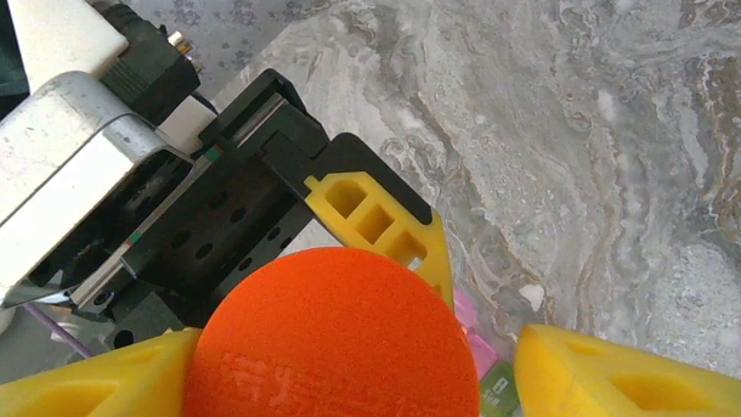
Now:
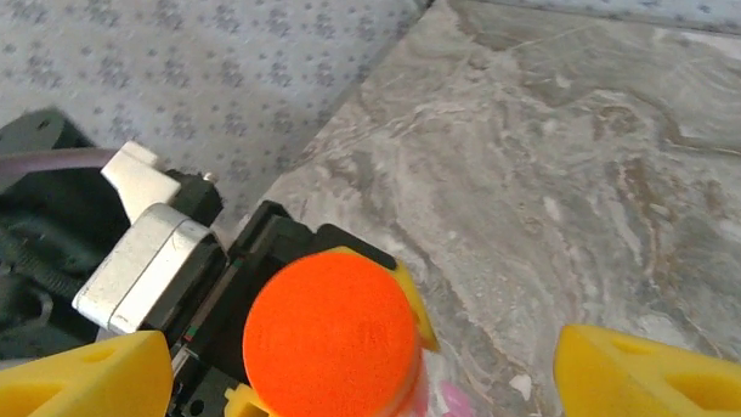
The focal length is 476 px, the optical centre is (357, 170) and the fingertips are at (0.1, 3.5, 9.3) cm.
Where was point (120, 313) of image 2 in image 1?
out of view
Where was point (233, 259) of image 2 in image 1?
[207, 147]
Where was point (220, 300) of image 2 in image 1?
[179, 200]
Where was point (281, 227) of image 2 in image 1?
[283, 122]
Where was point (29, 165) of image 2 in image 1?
out of view
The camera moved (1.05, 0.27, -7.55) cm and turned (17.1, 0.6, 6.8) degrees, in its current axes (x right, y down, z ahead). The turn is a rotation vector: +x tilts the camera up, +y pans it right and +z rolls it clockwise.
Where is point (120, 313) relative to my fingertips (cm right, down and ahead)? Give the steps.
In image 1: out of view, so can't triangulate
Depth by eye ~ 14.2 cm
Right of the camera = (x - centre x) * depth / focal length = (120 - 357) * 14.2 / 476 = -7.1 cm
Down from the camera = (y - centre y) * depth / focal length = (313 - 170) * 14.2 / 476 = 4.3 cm
From the fingertips = (right, down, depth) - fingertips = (-7.1, 4.3, 14.2) - (0.1, 3.5, 9.3) = (-7.2, 0.8, 4.9) cm
Between the fingers? no
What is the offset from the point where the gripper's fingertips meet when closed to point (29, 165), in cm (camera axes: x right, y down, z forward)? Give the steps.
In image 1: out of view, so can't triangulate
Depth by eye ~ 18.7 cm
Right of the camera = (x - centre x) * depth / focal length = (29 - 357) * 18.7 / 476 = -12.9 cm
Down from the camera = (y - centre y) * depth / focal length = (165 - 170) * 18.7 / 476 = -0.2 cm
From the fingertips = (right, down, depth) - fingertips = (-12.9, -0.2, 18.7) - (0.1, 3.5, 9.3) = (-13.0, -3.7, 9.4) cm
Between the fingers? no
